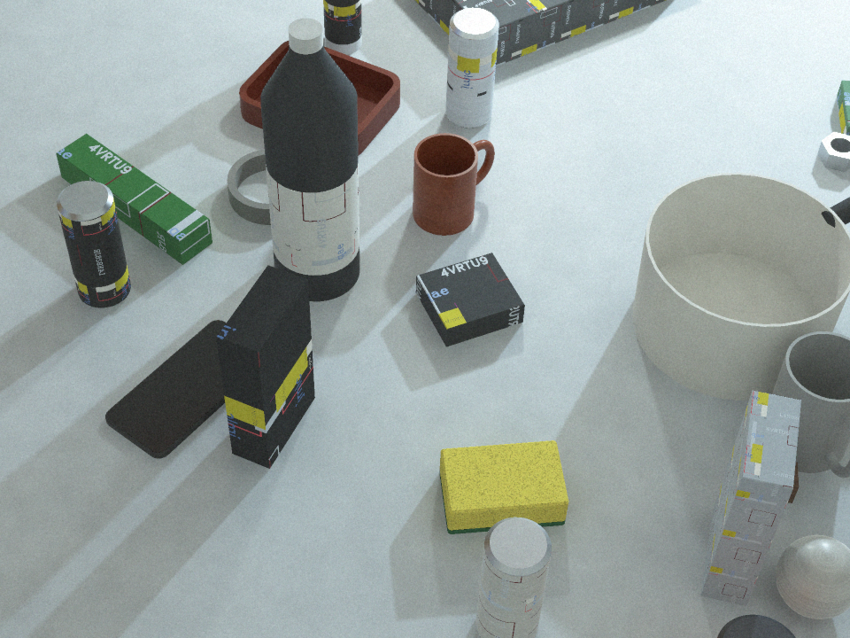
(1) How far is pixel [607, 47] from where the picture was taken?
Solution: 1.72 m.
(2) Estimate depth: the bottle at [312, 165].
Solution: 1.30 m.
(3) From where this photo was taken, how far away is the sponge at [502, 486]?
Solution: 1.26 m.
(4) Distance between the mug at [447, 194] and the pot at [737, 275] please
Solution: 0.31 m.
(5) What depth would a depth sensor at the camera report for pixel [685, 386]?
Solution: 1.39 m.
